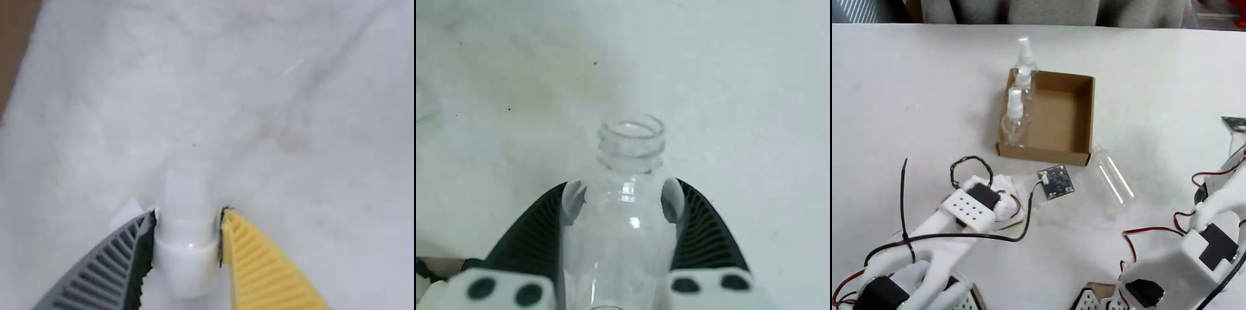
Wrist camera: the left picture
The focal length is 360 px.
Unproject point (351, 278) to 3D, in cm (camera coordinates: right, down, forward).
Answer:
(5.7, 4.9, 14.3)

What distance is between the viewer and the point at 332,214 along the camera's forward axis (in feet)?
0.46

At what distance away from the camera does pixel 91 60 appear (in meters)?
0.15

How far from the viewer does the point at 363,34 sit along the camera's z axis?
129mm

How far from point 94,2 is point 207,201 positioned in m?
0.09

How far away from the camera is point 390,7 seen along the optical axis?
12.7cm

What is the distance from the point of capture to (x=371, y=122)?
134 millimetres

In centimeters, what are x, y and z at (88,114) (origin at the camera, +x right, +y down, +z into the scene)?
(-5.0, -1.7, 15.1)

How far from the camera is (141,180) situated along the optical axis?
0.15 metres

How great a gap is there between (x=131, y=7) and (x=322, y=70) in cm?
7.6

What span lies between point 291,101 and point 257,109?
0.01m

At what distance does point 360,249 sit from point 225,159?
63mm

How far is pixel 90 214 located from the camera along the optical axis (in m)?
0.16

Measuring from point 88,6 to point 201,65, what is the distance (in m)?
0.05

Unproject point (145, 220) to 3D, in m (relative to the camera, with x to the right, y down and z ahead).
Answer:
(-0.022, 0.023, 0.125)

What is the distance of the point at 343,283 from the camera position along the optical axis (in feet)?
0.47

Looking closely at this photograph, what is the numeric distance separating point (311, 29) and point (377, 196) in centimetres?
6.6

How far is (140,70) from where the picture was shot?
0.14 metres
